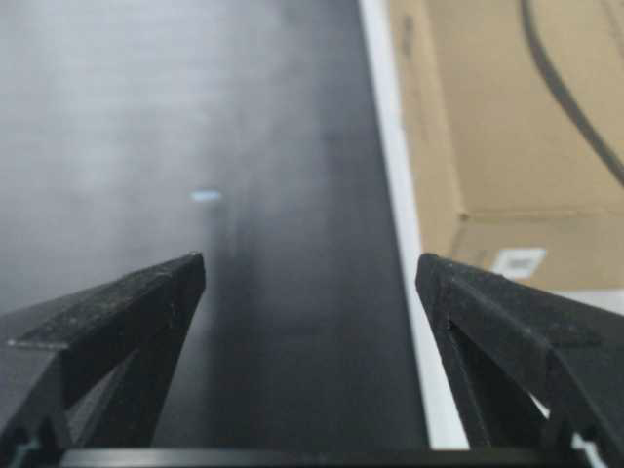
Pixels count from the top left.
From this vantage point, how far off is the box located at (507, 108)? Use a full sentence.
The camera sees the box located at (507, 108) at a depth of 29.2 cm.

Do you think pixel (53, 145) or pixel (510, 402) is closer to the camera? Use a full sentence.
In the comparison between pixel (53, 145) and pixel (510, 402), the closer to the camera is pixel (510, 402).

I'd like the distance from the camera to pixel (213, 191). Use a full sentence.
From the viewpoint of this photo, pixel (213, 191) is 43.7 cm away.

